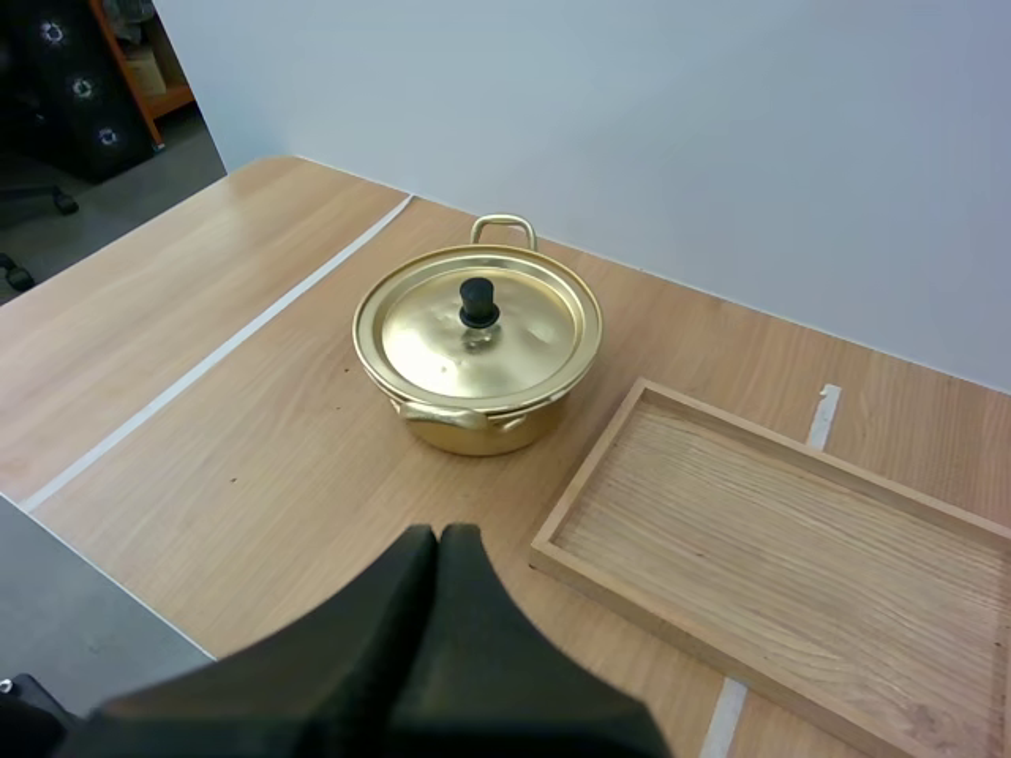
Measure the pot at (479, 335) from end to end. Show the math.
Real size ≈ 16.5 cm
Endpoints: (423, 257), (551, 429)
Apparent size = √((551 − 423)² + (429 − 257)²) = 214 px
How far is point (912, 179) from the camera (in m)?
0.406
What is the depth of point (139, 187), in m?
2.111
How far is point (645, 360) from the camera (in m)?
0.498
